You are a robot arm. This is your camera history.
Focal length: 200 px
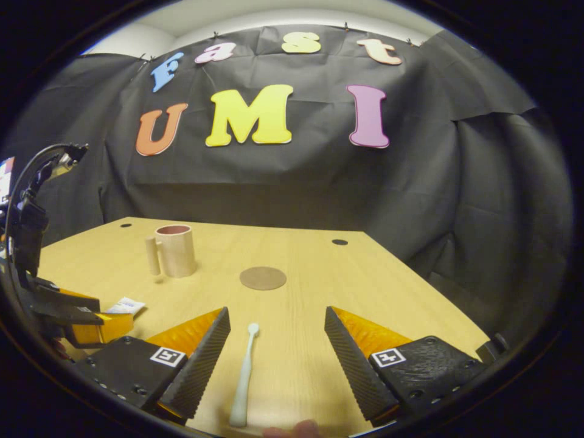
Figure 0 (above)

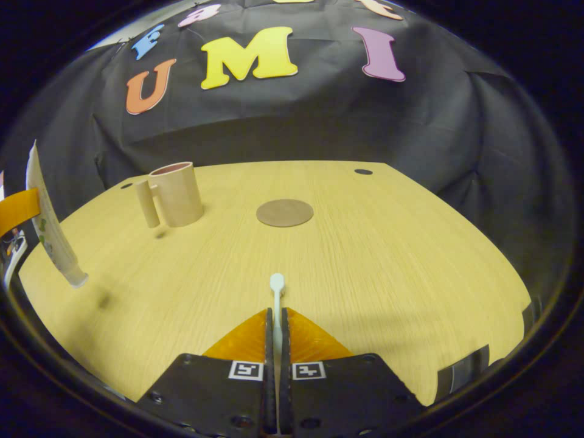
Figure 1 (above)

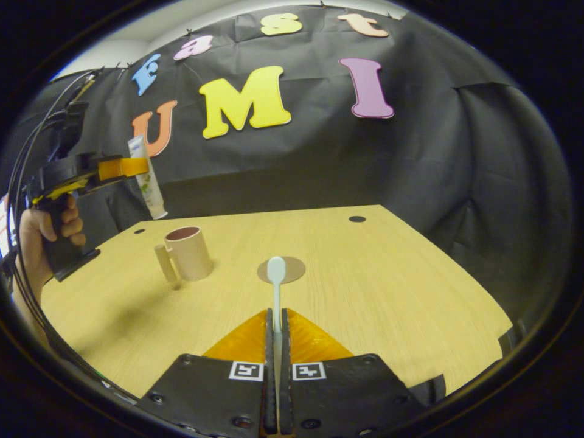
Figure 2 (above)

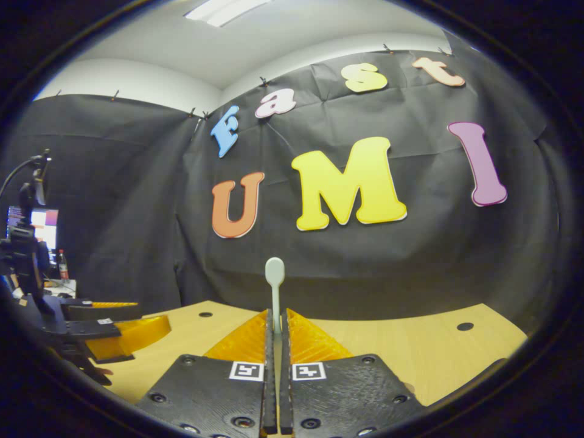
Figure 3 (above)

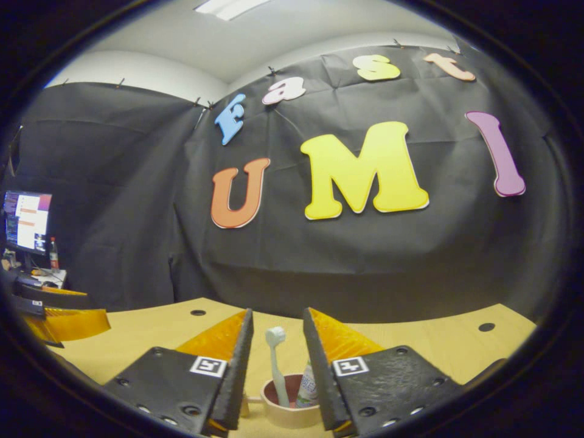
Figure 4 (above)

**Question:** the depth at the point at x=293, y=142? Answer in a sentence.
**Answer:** Relative to the camera, the point at x=293, y=142 sits at a depth of 0.711 meters.

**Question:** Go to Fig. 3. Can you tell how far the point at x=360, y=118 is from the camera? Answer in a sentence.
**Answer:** The point at x=360, y=118 sits 0.645 meters from the camera.

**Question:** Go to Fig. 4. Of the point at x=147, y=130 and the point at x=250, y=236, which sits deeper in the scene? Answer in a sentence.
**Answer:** Comparing how far the point at x=147, y=130 and the point at x=250, y=236 are from the camera, the farther is the point at x=147, y=130.

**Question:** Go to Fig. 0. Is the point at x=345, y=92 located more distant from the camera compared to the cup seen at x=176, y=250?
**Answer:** yes

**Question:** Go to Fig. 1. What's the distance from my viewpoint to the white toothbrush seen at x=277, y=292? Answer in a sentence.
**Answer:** Along the camera's viewing axis, the white toothbrush seen at x=277, y=292 is 0.158 meters out.

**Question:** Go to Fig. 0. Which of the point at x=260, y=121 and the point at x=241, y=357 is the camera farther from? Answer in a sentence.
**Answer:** Ranking the point at x=260, y=121 and the point at x=241, y=357 by depth, the farther comes out as the point at x=260, y=121.

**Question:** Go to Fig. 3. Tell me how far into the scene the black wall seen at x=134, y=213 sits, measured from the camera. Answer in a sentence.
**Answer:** Relative to the camera, the black wall seen at x=134, y=213 sits at a depth of 0.880 meters.

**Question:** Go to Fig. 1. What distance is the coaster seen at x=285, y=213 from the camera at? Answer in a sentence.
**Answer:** By my estimate, the coaster seen at x=285, y=213 is 0.310 meters from the camera.

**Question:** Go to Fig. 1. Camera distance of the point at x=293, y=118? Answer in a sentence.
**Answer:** The depth of the point at x=293, y=118 is 0.565 meters.

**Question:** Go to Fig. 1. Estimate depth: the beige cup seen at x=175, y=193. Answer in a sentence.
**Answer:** The range from the camera to the beige cup seen at x=175, y=193 is 0.252 meters.

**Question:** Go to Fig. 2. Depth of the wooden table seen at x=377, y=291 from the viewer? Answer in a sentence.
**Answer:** The camera sees the wooden table seen at x=377, y=291 at a depth of 0.264 meters.

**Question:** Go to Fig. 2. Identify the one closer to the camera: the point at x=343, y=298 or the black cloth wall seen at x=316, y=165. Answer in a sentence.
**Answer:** Between the point at x=343, y=298 and the black cloth wall seen at x=316, y=165, the one that comes first in depth is the point at x=343, y=298.

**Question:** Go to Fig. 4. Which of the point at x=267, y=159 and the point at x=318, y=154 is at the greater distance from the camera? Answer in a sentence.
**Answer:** As for the point at x=267, y=159 and the point at x=318, y=154, the farther away is the point at x=267, y=159.

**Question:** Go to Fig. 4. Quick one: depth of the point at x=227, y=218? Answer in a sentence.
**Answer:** In camera coordinates, the point at x=227, y=218 has a depth of 0.789 meters.

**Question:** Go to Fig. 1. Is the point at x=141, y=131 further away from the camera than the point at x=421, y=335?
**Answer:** yes

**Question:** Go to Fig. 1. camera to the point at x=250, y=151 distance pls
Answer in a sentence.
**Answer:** The point at x=250, y=151 lies at roughly 0.640 meters from the camera.

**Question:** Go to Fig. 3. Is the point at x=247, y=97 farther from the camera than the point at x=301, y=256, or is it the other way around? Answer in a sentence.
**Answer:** Seen from the camera, of the point at x=247, y=97 and the point at x=301, y=256 the further one is the point at x=247, y=97.

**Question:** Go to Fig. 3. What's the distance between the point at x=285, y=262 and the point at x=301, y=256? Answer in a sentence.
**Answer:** Taking depth into account, the point at x=285, y=262 and the point at x=301, y=256 are 0.065 meters apart.

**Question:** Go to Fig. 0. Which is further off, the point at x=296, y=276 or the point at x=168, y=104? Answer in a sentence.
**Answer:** Between the point at x=296, y=276 and the point at x=168, y=104, the object deeper in the scene is the point at x=168, y=104.

